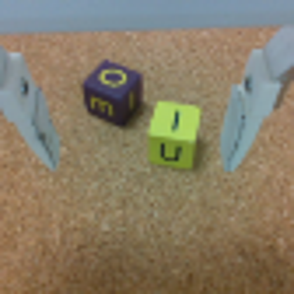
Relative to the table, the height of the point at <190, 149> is 26 mm.
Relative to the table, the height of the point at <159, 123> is 35 mm.
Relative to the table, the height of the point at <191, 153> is 22 mm.
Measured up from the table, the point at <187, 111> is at 35 mm.
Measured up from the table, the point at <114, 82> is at 34 mm.
